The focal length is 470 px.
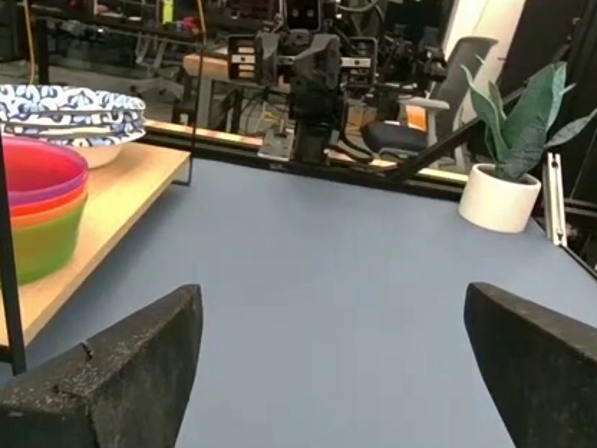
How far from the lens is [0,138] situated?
20.8 centimetres

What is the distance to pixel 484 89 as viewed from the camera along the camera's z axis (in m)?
0.66

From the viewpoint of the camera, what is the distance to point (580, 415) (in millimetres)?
71

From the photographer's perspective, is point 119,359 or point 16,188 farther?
point 16,188

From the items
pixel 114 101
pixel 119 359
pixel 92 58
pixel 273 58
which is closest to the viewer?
pixel 119 359

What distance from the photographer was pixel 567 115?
2.342 feet

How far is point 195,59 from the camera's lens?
2.36 metres

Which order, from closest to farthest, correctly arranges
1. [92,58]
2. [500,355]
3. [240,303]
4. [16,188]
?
[500,355]
[16,188]
[240,303]
[92,58]

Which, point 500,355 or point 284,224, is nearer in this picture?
point 500,355

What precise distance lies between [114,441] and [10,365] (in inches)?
9.99

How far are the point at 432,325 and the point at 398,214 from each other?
29.5 cm

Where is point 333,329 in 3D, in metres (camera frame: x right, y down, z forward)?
(0.030, 0.091, 0.403)

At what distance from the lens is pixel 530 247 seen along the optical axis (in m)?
0.68

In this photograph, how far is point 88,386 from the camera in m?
0.06

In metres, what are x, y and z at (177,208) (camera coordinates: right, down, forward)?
(-0.151, -0.019, 0.576)

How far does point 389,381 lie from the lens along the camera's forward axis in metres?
0.35

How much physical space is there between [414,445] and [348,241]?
307mm

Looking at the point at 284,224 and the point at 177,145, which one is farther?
the point at 177,145

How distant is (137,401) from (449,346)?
0.39 m

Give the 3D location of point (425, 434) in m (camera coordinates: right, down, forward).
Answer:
(0.085, 0.142, 0.313)

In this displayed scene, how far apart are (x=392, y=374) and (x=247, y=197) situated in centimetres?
36.5

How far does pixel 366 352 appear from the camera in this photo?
1.251 ft

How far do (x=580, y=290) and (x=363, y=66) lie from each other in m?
0.38
